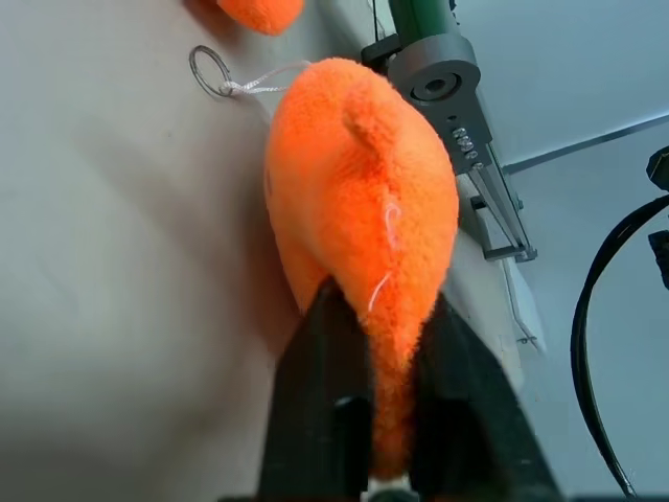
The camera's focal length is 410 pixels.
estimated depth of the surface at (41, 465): 66 mm.
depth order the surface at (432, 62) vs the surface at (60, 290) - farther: The surface at (432, 62).
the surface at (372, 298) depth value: 65 mm.
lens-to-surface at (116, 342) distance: 82 mm.
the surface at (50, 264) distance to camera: 74 mm.
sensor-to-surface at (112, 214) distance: 88 mm.
